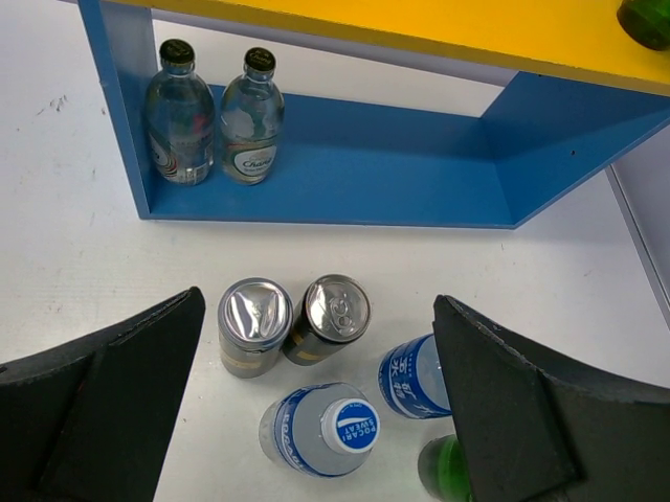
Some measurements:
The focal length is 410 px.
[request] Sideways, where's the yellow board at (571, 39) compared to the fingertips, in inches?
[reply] Right: 8 in
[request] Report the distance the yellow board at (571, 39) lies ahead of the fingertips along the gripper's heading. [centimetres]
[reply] 27 cm
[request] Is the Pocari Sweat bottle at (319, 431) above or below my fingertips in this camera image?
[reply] Below
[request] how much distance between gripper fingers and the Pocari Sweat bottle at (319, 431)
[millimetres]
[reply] 138 mm
